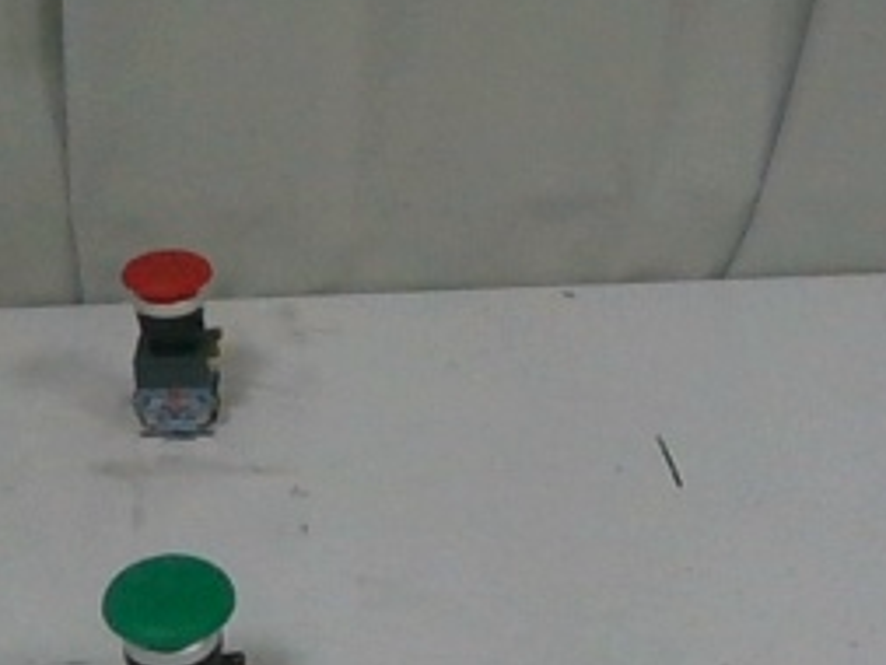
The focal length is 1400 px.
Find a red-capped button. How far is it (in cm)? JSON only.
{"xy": [166, 274], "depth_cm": 57.8}
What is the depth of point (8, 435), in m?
0.613
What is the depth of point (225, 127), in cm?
64.6
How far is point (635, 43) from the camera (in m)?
0.630
